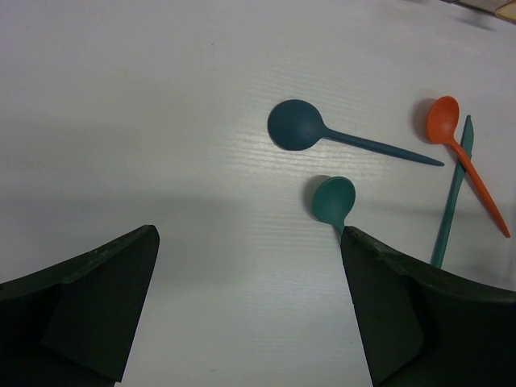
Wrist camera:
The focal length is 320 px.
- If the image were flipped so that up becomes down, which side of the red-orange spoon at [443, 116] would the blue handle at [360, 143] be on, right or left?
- left
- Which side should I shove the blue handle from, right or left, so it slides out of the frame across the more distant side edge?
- right
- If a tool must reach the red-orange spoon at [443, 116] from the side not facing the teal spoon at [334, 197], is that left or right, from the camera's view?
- right
